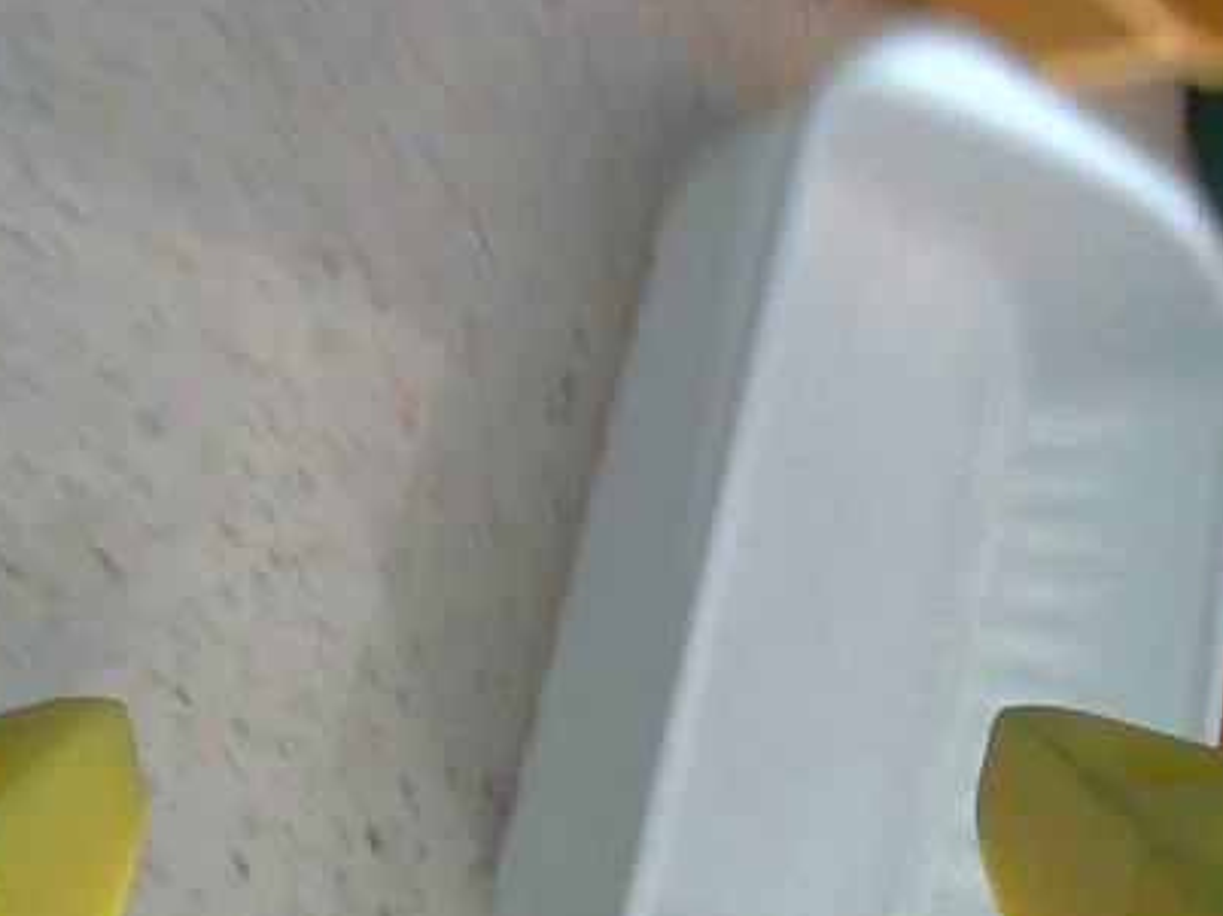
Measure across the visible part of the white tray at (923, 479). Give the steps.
Physical size: about 16.2 cm
Edge pixels: (590, 500), (1222, 658)
Size in pixels = sqrt((1222 - 590)^2 + (658 - 500)^2) = 651 px
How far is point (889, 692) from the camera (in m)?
0.319
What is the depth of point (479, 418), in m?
0.263
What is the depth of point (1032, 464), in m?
0.353
